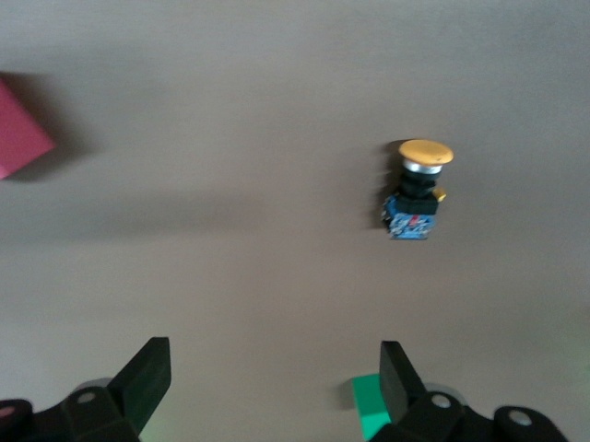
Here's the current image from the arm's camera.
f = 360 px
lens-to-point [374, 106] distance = 270 millimeters
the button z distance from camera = 280 millimeters
